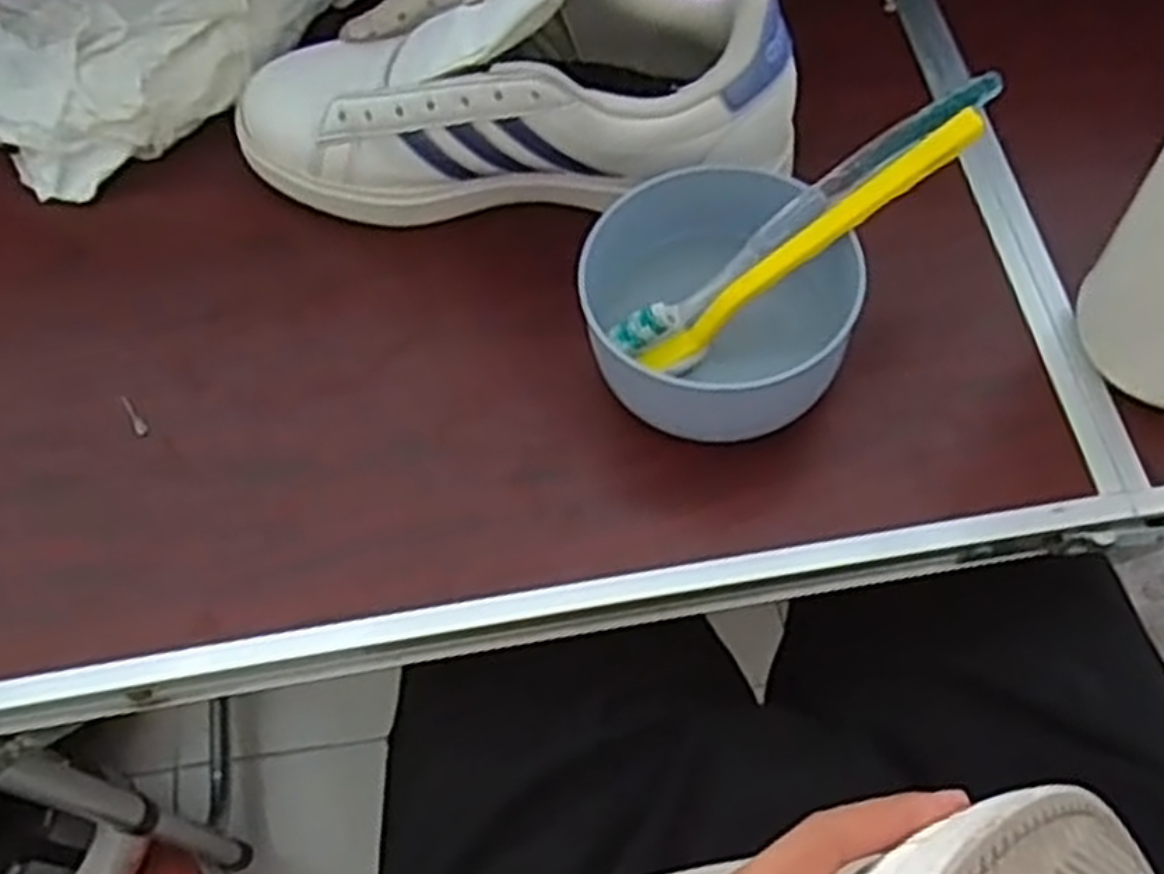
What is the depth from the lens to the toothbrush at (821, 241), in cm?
42.2
